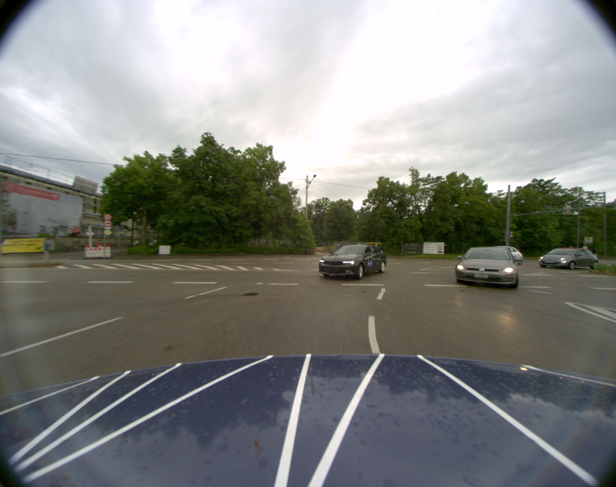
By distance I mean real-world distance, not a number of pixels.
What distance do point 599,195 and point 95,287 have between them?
65.5 m

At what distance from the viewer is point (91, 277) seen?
30.8ft

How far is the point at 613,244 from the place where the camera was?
3884 cm

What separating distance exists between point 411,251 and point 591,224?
34.6 metres

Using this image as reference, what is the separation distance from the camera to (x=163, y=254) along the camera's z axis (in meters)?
25.7

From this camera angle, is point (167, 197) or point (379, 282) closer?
point (379, 282)

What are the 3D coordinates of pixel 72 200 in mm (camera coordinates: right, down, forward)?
(-43155, -8260, 39373)

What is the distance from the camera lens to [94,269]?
1204 centimetres

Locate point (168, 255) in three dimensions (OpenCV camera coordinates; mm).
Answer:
(-15697, 1112, 24138)

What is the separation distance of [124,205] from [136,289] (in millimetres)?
26277

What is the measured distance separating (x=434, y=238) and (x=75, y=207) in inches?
2466

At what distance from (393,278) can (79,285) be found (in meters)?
12.2

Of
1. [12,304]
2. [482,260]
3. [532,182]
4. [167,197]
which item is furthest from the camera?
[532,182]

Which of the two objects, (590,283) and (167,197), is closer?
(590,283)

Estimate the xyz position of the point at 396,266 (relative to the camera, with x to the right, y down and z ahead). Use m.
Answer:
(5.96, 1.41, 14.73)

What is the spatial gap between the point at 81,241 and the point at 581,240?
83.0 m

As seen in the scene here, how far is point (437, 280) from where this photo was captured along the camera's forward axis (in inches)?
366

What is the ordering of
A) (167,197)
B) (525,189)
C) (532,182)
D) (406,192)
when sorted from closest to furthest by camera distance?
(167,197), (406,192), (525,189), (532,182)

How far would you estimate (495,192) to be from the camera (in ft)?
112

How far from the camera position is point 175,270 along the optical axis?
1195cm

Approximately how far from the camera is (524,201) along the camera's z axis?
34.6 m

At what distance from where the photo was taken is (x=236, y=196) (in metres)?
25.9

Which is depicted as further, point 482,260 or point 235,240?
point 235,240
